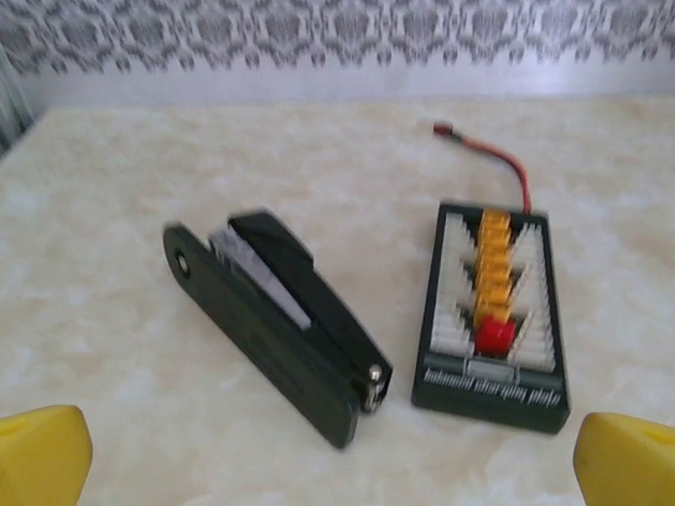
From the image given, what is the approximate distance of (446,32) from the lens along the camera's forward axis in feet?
1.417

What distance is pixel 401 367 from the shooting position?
24.8 cm

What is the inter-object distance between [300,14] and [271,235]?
0.783ft

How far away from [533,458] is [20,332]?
273mm

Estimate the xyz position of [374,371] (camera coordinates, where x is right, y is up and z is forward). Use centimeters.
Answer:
(1.6, -5.2, 21.3)

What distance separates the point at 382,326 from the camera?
26.8 centimetres

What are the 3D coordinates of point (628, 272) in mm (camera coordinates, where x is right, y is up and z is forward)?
(176, -12, 295)

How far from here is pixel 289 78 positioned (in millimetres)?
457

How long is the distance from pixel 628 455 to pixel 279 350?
161mm

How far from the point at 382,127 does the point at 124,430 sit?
0.316 m

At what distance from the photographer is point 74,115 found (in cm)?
46.3

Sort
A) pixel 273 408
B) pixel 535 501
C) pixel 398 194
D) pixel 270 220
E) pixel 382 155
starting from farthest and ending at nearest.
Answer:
1. pixel 382 155
2. pixel 398 194
3. pixel 270 220
4. pixel 273 408
5. pixel 535 501

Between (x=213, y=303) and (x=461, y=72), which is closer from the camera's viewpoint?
(x=213, y=303)

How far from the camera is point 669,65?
452 mm

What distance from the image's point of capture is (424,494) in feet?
0.662

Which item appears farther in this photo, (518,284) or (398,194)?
(398,194)

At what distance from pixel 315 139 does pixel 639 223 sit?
0.827ft

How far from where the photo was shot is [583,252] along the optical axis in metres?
0.309

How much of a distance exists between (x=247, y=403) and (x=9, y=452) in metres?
0.166

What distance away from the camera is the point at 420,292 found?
0.940 ft

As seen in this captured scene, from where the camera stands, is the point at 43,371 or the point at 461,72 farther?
the point at 461,72

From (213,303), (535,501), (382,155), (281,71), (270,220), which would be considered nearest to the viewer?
(535,501)

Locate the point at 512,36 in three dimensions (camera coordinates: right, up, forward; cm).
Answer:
(15.5, 19.2, 43.4)
